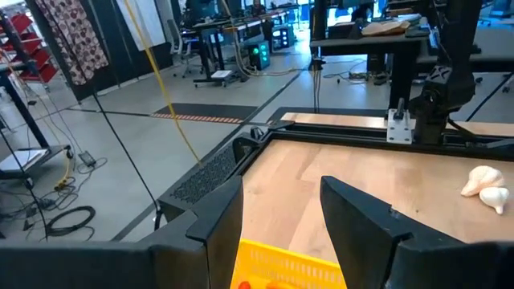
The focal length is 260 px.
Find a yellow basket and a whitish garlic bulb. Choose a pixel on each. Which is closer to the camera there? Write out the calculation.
Yellow basket: at (267, 264), depth ≈ 33.6 cm
Whitish garlic bulb: at (486, 177), depth ≈ 41.8 cm
Compare the depths: 33.6 < 41.8
Closer: yellow basket
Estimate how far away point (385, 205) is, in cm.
7.8
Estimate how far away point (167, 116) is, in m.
3.38
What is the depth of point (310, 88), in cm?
359.5
